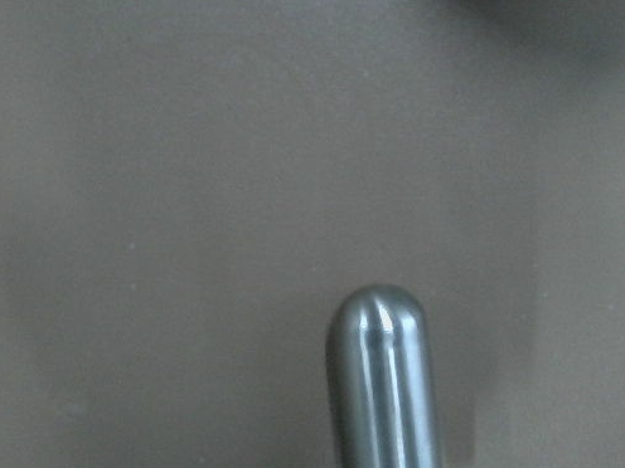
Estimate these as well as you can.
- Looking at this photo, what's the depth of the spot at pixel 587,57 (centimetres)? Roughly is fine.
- 16 centimetres.
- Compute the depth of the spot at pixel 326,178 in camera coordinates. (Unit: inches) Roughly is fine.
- 6 inches.
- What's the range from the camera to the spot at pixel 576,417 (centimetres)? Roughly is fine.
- 17 centimetres.
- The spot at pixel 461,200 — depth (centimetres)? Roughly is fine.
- 16 centimetres.
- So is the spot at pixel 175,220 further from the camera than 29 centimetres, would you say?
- Nope.
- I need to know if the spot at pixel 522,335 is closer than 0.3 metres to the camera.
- Yep.
